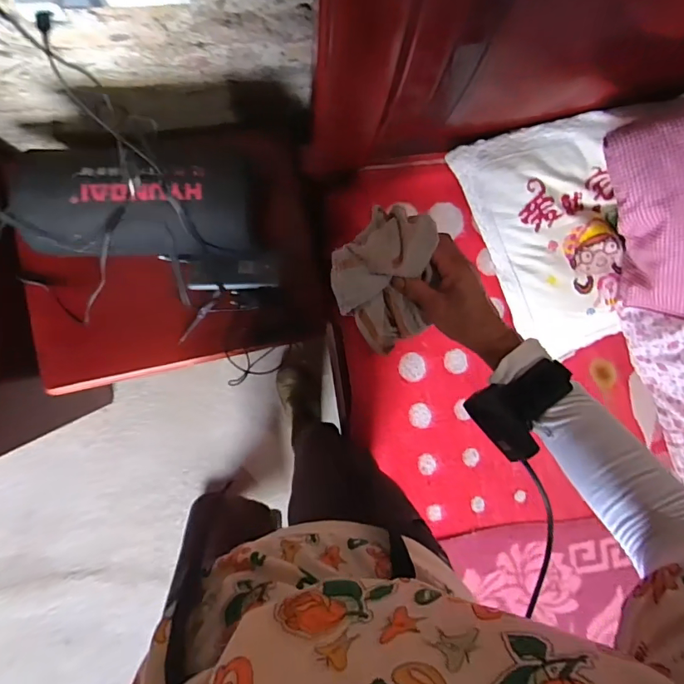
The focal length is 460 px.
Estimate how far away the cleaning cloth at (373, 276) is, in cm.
48.5
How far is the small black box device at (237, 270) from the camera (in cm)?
75.8
